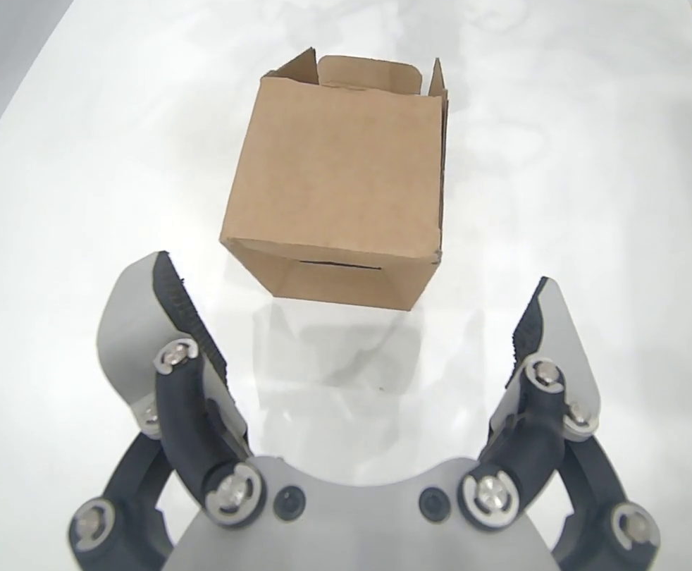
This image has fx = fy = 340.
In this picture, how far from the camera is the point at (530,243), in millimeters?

205 mm from the camera.

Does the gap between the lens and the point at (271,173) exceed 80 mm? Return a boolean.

True

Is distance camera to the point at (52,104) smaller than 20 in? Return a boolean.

True

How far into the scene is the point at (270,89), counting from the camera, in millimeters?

I'd estimate 140 mm.

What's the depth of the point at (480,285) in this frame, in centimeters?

Looks like 19.8 cm.

